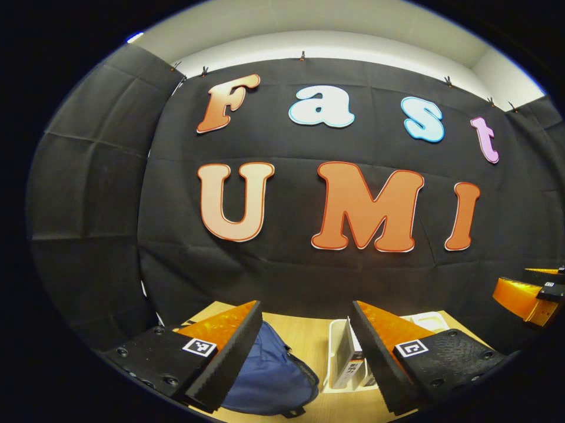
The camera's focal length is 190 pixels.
does the camera sit more than 62 inches from the surface at [257, 238]
Reply YES or NO.
Answer: NO.
does the camera sit more than 42 inches from the surface at [245, 248]
Reply YES or NO.
Answer: NO.
does the camera sit more than 10 inches from the surface at [336, 305]
Reply YES or NO.
Answer: YES.
does the camera sit more than 32 inches from the surface at [296, 128]
Reply YES or NO.
Answer: NO.
does the camera sit more than 10 inches from the surface at [261, 200]
Reply YES or NO.
Answer: YES.
does the camera sit more than 40 inches from the surface at [401, 140]
Reply YES or NO.
Answer: NO.
Guess how far the surface at [183, 110] is from the lens.
Answer: Roughly 27.5 inches.
